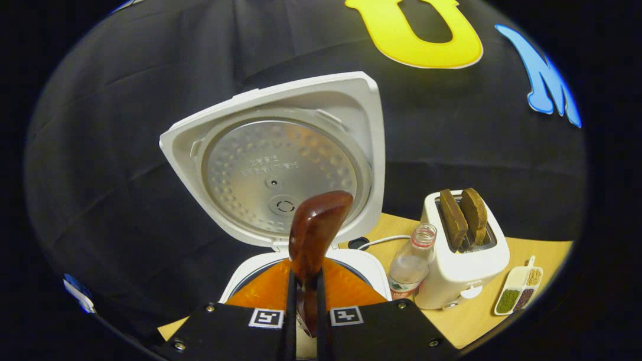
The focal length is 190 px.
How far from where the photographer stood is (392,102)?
38.9 cm

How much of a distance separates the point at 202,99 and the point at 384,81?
1.805ft

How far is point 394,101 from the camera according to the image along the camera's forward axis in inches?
15.12

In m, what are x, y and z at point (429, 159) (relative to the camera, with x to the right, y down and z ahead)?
(0.267, -0.056, 0.410)

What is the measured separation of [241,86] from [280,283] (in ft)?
2.31

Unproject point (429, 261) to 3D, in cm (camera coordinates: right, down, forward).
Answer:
(13.9, 11.4, 19.2)

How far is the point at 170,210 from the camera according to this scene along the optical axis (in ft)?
1.57

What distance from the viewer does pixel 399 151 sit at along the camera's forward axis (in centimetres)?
44.2

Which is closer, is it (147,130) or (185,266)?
(147,130)

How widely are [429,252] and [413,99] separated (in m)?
0.36

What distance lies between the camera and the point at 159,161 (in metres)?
0.43

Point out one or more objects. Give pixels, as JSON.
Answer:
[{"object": "clear plastic bottle", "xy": [411, 262]}, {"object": "light wooden table", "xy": [473, 315]}]

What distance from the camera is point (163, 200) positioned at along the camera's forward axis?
1.501 feet

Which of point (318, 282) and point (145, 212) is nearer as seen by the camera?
point (318, 282)

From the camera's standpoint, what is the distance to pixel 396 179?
1.609 feet

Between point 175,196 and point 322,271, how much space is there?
0.60m

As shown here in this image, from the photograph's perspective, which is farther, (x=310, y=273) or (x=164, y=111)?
(x=164, y=111)

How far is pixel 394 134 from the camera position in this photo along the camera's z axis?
1.400ft
